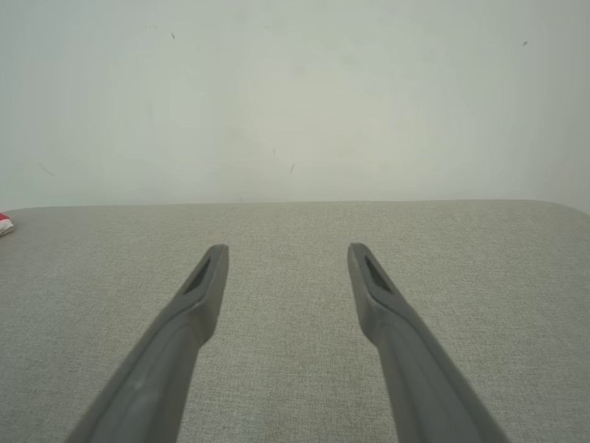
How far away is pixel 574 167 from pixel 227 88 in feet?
2.051

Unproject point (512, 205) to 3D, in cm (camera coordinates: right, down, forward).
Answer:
(30.7, -2.2, 41.8)

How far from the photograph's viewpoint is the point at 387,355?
2.92 inches

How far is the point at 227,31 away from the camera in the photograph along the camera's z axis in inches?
18.79

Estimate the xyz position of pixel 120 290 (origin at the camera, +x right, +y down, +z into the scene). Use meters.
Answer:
(-0.176, 0.070, 0.305)

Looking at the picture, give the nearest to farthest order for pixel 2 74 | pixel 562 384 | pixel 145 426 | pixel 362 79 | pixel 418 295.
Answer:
pixel 145 426 → pixel 562 384 → pixel 418 295 → pixel 362 79 → pixel 2 74

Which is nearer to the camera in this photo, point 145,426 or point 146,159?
point 145,426

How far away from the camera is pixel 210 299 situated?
0.086 metres

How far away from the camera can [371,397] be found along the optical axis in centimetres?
20.6

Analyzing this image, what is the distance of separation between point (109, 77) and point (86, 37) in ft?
0.228

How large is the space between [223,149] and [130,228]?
0.779ft

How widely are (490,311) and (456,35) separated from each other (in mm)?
408

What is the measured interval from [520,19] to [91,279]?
0.660m

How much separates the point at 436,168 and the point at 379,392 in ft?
1.465

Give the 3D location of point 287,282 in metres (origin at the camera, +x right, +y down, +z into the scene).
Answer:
(-0.007, 0.060, 0.300)

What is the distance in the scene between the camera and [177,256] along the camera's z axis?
346 millimetres

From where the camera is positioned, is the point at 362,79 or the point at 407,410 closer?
the point at 407,410

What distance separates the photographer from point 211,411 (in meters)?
0.208

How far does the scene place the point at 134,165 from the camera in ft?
2.034

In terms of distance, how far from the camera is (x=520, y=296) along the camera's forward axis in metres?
0.269

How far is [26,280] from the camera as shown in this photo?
332 mm

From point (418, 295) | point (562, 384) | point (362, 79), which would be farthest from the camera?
point (362, 79)
